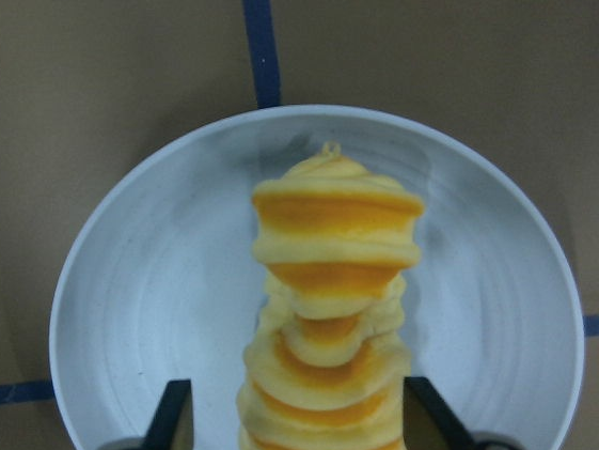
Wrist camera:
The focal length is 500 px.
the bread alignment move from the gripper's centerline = right 13 millimeters, up 38 millimeters
